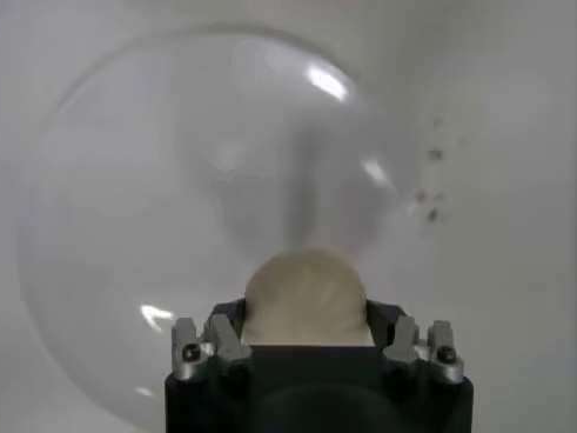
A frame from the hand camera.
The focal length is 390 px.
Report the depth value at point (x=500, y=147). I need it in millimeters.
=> 358mm
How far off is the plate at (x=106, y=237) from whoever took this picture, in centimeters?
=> 30.6cm
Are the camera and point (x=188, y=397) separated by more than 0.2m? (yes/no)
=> No
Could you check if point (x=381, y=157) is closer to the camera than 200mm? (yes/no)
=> No
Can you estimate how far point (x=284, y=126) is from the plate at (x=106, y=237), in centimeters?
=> 17.1cm
